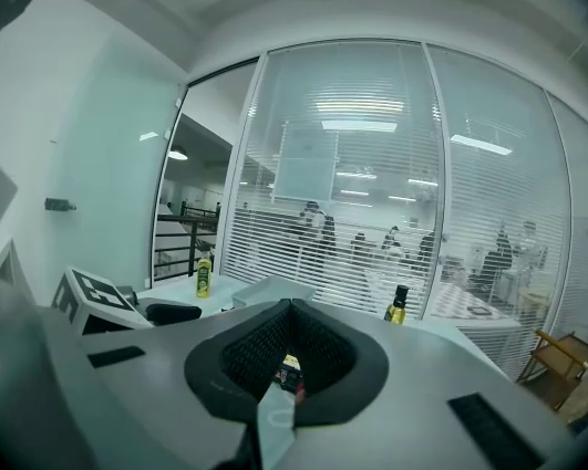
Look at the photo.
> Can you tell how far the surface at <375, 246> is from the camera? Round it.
70 centimeters
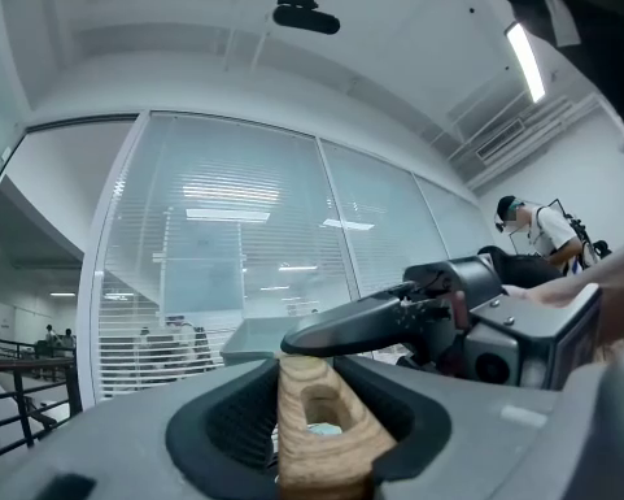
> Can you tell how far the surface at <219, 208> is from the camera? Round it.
79 centimeters
